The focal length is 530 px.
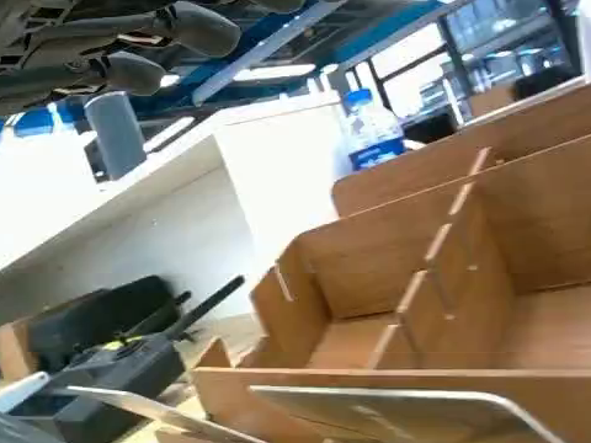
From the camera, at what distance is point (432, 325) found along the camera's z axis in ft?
0.531

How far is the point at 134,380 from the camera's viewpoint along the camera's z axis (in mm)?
414

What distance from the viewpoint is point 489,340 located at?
0.597ft

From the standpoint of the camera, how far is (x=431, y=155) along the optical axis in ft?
0.744

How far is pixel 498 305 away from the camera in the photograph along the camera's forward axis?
0.628ft
